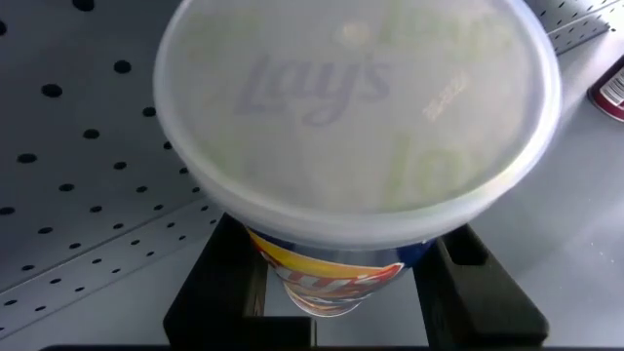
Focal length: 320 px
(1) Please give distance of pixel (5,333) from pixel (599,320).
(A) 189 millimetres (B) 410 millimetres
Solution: B
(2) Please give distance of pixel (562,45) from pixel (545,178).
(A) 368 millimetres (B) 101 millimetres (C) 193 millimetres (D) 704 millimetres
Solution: C
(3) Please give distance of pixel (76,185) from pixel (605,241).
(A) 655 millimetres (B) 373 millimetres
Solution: B
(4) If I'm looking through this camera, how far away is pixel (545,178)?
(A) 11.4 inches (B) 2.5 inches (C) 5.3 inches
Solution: A
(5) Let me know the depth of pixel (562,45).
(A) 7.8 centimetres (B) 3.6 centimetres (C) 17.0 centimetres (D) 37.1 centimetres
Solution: D
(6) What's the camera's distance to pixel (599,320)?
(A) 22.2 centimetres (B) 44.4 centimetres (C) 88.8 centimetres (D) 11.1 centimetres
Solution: A
